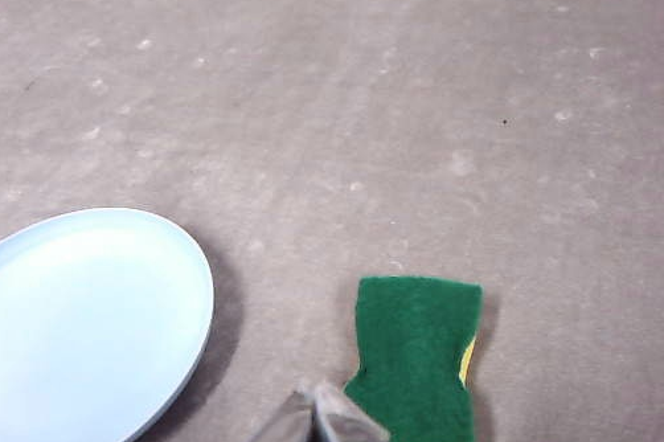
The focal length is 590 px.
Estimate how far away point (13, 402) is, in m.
0.353
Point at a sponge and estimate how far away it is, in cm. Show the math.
Pixel: (417, 320)
Edges: (355, 375), (465, 381)
Apparent size = √((465 - 355)² + (381 - 375)²) = 110 px
Physical size ≈ 5.5 cm
Distance from the camera = focal length × physical size / apparent size = 590 × 5.5 / 110 = 29.5 cm
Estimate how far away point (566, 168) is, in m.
0.401
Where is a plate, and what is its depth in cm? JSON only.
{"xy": [64, 339], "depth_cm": 37.7}
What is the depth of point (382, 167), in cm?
43.3
